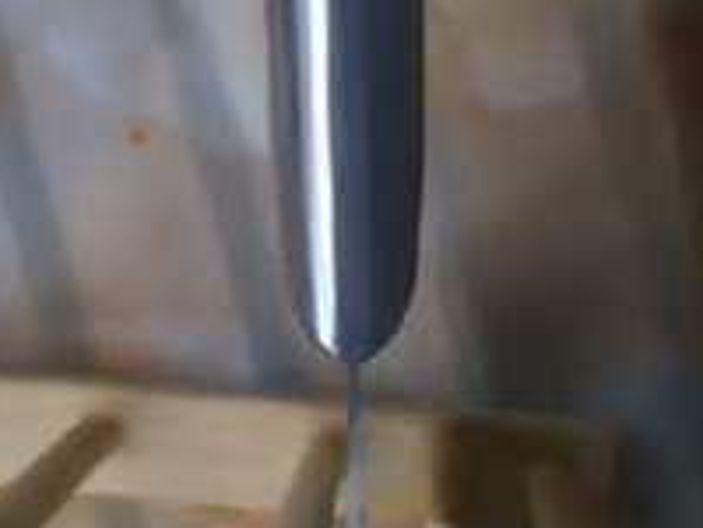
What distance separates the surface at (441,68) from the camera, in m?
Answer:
0.313 m
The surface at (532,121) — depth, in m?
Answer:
0.313 m
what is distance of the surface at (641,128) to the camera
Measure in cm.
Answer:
31.2 cm
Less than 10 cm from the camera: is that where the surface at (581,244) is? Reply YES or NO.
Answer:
NO
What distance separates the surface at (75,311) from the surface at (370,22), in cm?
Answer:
18.6 cm
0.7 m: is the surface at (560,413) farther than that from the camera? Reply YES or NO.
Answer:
NO
